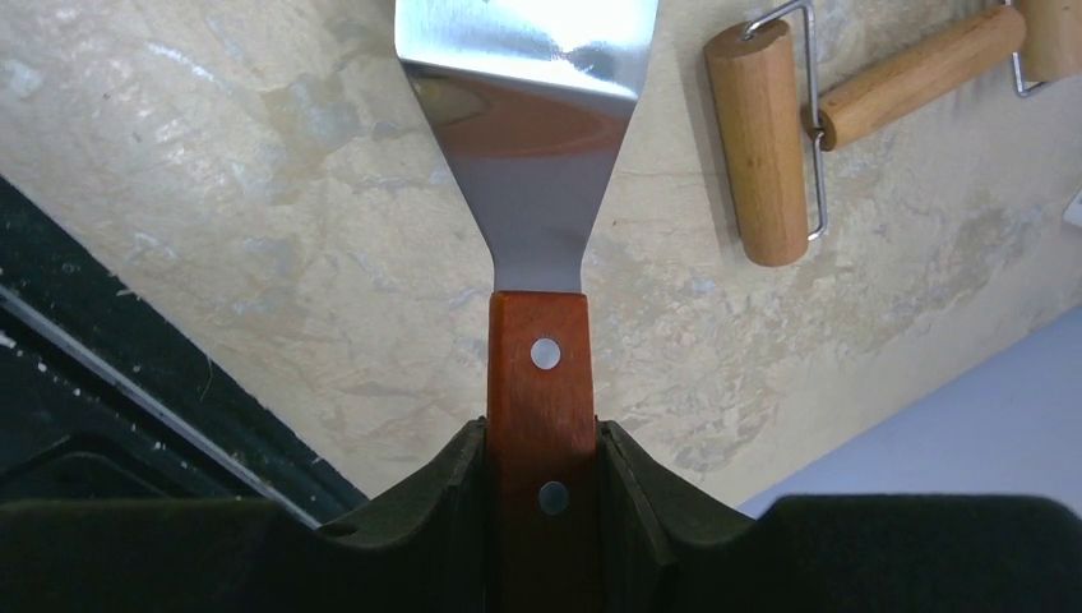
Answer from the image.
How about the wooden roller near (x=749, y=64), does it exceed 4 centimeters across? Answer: no
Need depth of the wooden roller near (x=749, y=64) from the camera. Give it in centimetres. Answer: 19.5 centimeters
